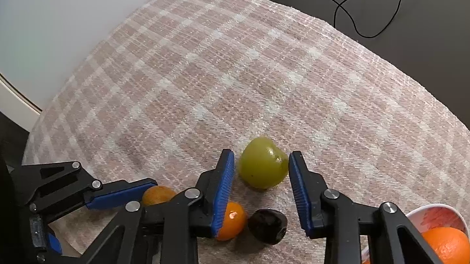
How wide does the hand have to open to take the green fruit at column 263, row 162? [m] Answer in a sentence. Answer: I'd say 0.033m.
